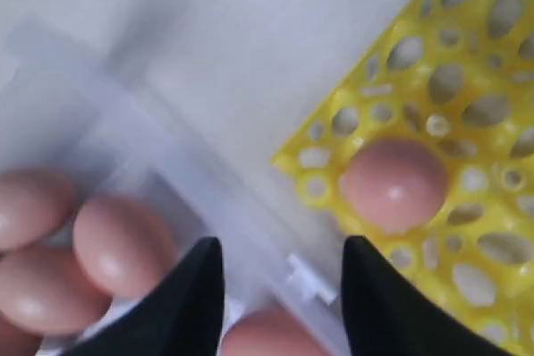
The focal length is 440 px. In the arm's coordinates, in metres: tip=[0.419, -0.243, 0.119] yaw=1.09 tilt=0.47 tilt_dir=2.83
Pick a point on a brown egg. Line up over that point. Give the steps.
Brown egg: at (123, 244)
Spot straight below the gripper: (298, 234)
Gap right in the image ≈ -0.079 m
Gap up in the image ≈ -0.002 m
Image right, in the arm's axes = (cos(yaw), sin(yaw)) = (cos(1.09), sin(1.09)) = (0.462, 0.887)
Image up, in the arm's axes = (-sin(yaw), cos(yaw)) = (-0.887, 0.462)
Move = gap right × image right + gap up × image up = -0.079 × (0.462, 0.887) + (-0.002) × (-0.887, 0.462) = (-0.035, -0.071) m
Goal = tip + move = (0.419, -0.243) + (-0.035, -0.071) = (0.384, -0.314) m
Distance to move = √((-0.035)² + (-0.071)²) = 0.079 m
Lined up before the move (within 0.02 m)? 0.079 ≥ 0.02, so no
